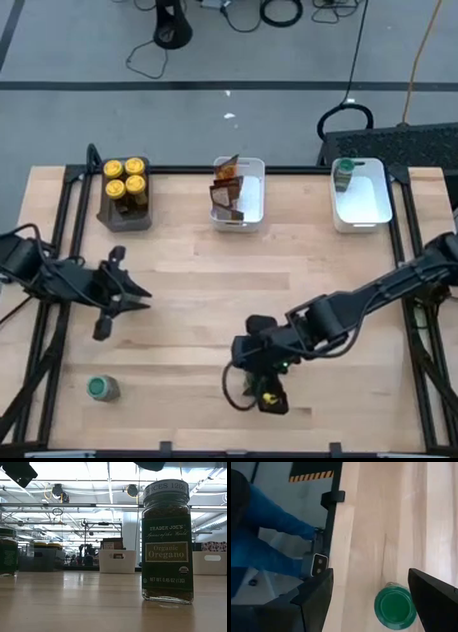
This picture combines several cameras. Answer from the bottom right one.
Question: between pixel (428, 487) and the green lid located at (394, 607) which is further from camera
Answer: Pixel (428, 487).

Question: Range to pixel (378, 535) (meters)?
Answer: 0.289 meters.

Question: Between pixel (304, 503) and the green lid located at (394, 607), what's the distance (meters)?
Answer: 1.534 meters.

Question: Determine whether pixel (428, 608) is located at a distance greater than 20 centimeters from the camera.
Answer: No.

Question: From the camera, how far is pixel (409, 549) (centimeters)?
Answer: 26.2 centimeters.

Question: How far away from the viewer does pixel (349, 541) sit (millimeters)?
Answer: 312 millimeters.

